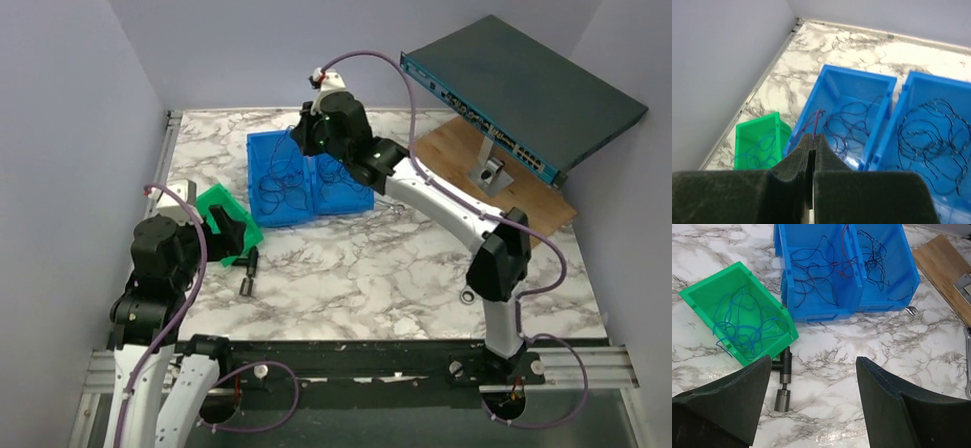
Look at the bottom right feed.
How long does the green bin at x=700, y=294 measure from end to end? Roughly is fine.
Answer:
roughly 182mm
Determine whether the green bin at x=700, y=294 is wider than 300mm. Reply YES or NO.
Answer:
NO
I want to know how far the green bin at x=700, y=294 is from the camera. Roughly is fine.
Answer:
roughly 319mm
